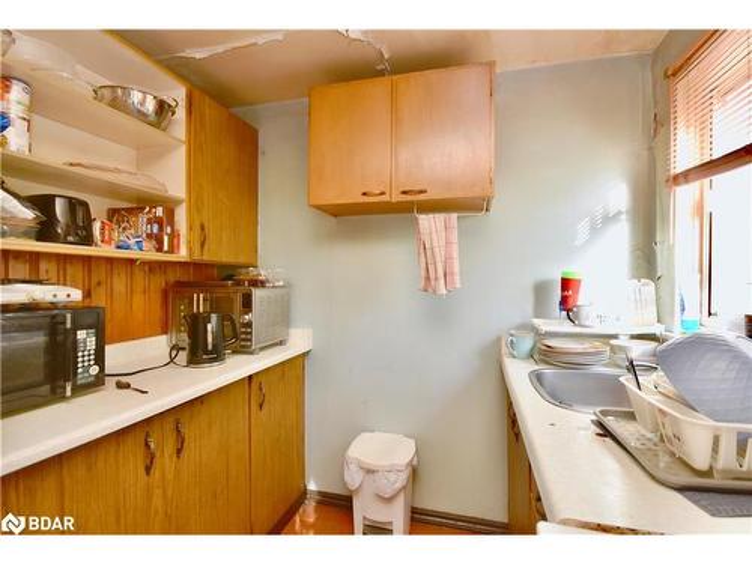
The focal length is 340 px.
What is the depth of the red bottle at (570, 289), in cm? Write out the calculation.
Edges: (569, 271), (568, 311)
Real size ≈ 18.3 cm
Size in pixels = √((569 - 568)² + (311 - 271)²) = 40 px
Depth = focal length × real size / size in pixels = 340 × 18.3 / 40 = 155.6 cm
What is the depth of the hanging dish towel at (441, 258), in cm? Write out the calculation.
Edges: (436, 214), (440, 294)
Real size ≈ 37.8 cm
Size in pixels = √((440 - 436)² + (294 - 214)²) = 80 px
Depth = focal length × real size / size in pixels = 340 × 37.8 / 80 = 160.6 cm
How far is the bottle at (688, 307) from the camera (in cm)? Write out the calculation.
Edges: (682, 287), (685, 332)
Real size ≈ 18.1 cm
Size in pixels = √((685 - 682)² + (332 - 287)²) = 45 px
Depth = focal length × real size / size in pixels = 340 × 18.1 / 45 = 136.8 cm
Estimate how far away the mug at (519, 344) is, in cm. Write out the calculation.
Edges: (521, 330), (521, 359)
Real size ≈ 12.9 cm
Size in pixels = 359 - 330 = 29 px
Depth = focal length × real size / size in pixels = 340 × 12.9 / 29 = 151.2 cm
